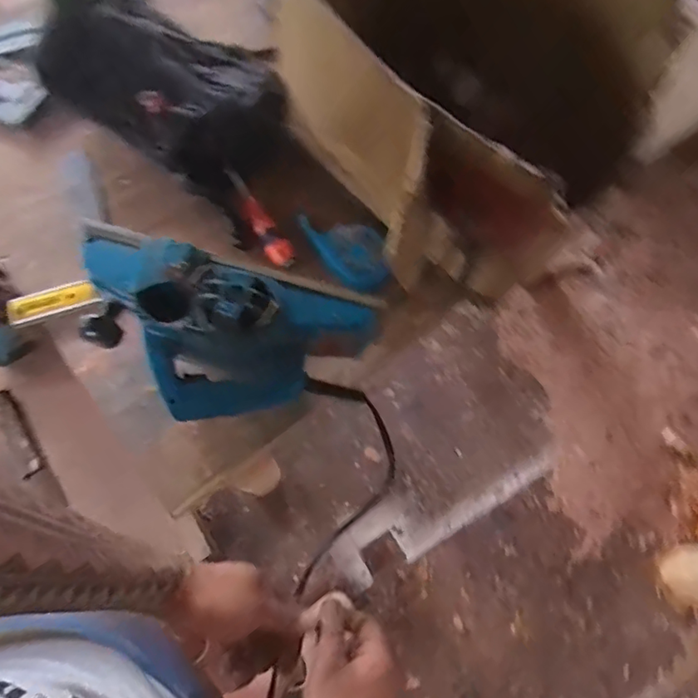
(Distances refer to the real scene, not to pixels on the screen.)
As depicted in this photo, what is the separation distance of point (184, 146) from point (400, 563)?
1.119 m

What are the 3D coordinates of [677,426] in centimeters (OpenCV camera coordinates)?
(96.1, 22.7, 155.8)

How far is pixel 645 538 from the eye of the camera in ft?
4.816

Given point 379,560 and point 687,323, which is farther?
point 687,323

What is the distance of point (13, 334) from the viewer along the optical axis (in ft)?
4.242

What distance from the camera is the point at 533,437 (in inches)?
59.82

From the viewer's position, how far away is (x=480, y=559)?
4.647ft

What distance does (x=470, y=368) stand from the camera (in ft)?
5.163

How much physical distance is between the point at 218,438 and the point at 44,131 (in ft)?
1.836

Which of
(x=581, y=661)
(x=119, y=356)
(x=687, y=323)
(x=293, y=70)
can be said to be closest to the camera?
(x=293, y=70)

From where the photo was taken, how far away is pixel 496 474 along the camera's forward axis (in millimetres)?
1476

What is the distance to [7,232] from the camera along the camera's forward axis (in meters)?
0.736

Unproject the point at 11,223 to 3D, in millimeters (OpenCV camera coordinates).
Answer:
(-469, -174, 740)

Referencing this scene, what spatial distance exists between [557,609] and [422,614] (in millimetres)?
340

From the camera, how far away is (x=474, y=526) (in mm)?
1491

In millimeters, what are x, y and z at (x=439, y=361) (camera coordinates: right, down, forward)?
(263, 38, 1555)

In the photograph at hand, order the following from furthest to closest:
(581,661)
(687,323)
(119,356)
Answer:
(687,323)
(581,661)
(119,356)

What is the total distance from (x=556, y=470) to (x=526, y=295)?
53.5 centimetres

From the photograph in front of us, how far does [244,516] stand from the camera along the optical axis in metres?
1.433

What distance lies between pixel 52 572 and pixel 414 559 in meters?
1.135

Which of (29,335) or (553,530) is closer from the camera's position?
(29,335)

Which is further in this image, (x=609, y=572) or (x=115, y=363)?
(x=609, y=572)

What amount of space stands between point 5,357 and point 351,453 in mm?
906
